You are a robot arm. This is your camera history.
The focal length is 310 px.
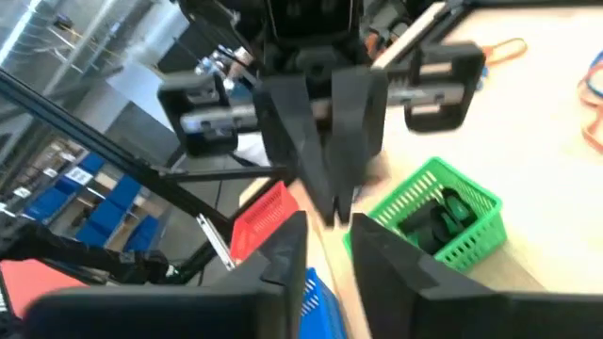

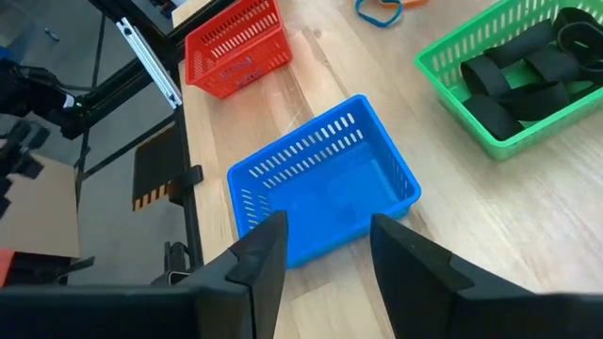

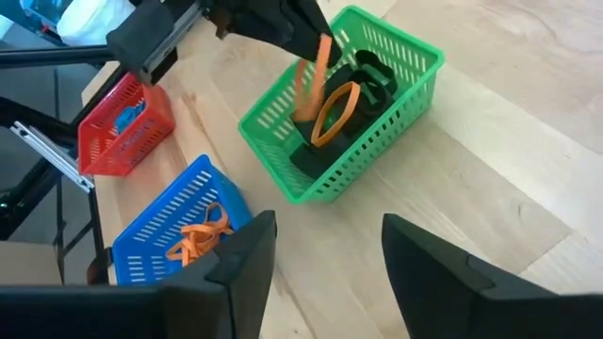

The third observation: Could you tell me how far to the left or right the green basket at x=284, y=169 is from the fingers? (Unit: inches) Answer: left: 1
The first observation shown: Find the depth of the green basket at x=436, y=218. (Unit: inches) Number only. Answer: 13
